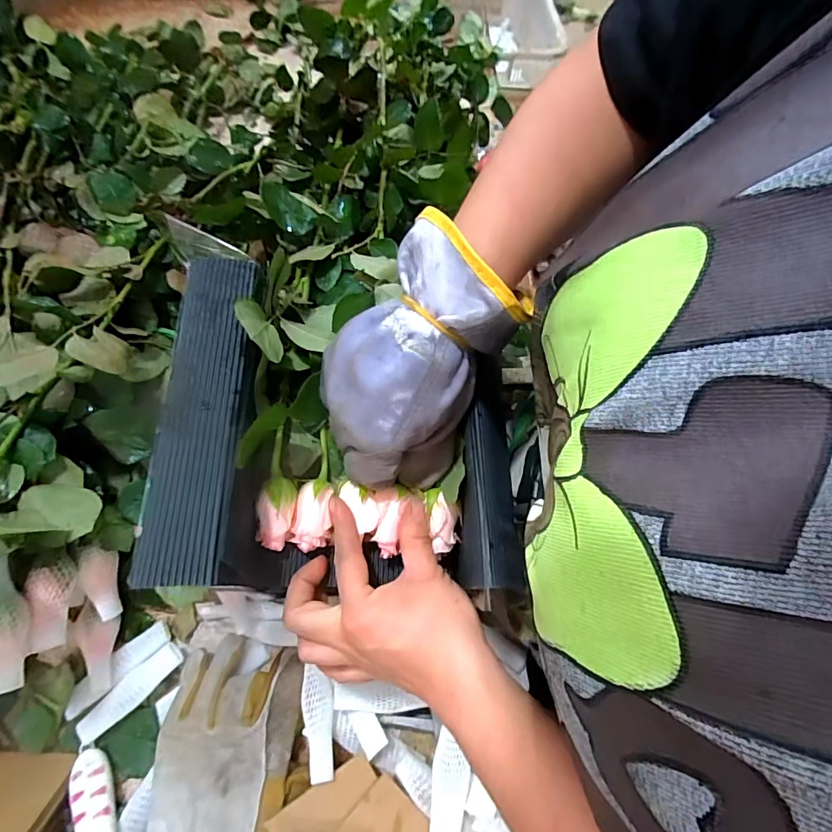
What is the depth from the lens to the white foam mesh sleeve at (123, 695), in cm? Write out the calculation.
Opposite edges: (79, 742), (177, 646)
Physical size parallel to the image plane ≈ 11.3 cm
Size in the image = √((177 − 79)² + (742 − 646)²) = 137 px
Focal length ≈ 460 px
Depth = focal length × physical size ÷ size in the image = 460 × 11.3 ÷ 137 = 37.9 cm
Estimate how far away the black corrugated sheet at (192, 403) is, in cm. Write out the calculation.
Opposite edges: (213, 236), (180, 586)
Physical size parallel to the image plane ≈ 21.2 cm
Size in the image = √((213 − 180)² + (586 − 236)²) = 352 px
Depth = focal length × physical size ÷ size in the image = 460 × 21.2 ÷ 352 = 27.7 cm
